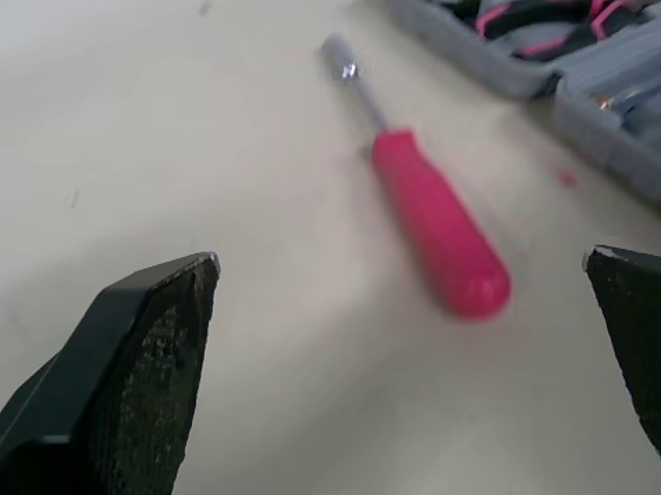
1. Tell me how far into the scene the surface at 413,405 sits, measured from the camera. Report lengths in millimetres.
Around 153 mm.
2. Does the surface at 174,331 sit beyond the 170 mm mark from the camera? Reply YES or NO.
NO.
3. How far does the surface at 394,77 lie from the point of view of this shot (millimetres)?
Around 249 mm.
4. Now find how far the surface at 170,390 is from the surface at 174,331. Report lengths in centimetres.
Around 0.8 cm.
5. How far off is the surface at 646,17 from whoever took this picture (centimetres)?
Around 27.5 cm.
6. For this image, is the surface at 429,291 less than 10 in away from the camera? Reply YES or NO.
YES.
